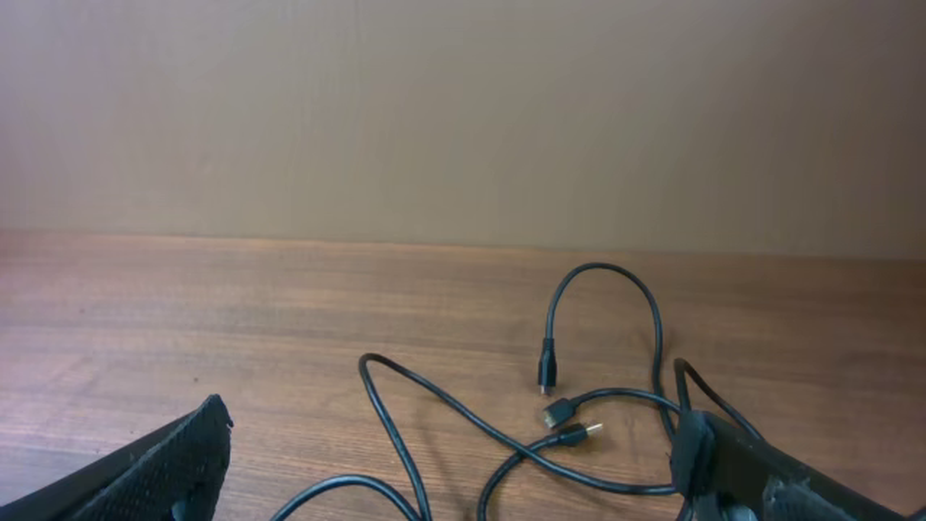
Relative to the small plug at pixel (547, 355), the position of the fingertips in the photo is lower.
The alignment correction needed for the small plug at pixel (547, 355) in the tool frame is 0.070m to the right and 0.157m down.
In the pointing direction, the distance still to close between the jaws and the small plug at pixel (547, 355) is 0.242m.
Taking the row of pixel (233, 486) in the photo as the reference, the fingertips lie above it.
